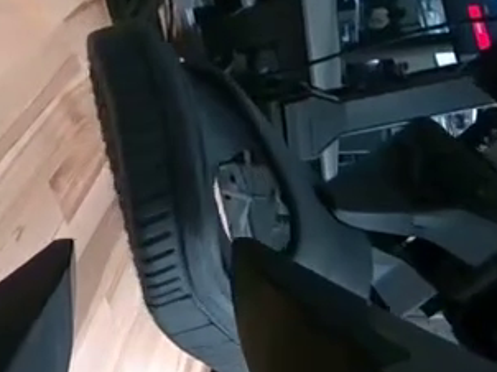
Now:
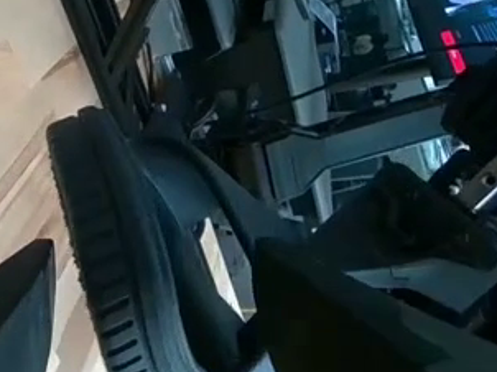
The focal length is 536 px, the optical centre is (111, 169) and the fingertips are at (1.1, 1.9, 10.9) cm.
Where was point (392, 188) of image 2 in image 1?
[419, 142]
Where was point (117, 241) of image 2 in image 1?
[162, 153]
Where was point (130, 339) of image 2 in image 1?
[167, 249]
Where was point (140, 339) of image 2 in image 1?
[177, 249]
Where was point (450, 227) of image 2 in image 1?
[473, 182]
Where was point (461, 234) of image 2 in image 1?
[484, 189]
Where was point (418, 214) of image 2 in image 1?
[442, 169]
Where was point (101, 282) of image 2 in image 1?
[142, 195]
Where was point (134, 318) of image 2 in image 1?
[172, 229]
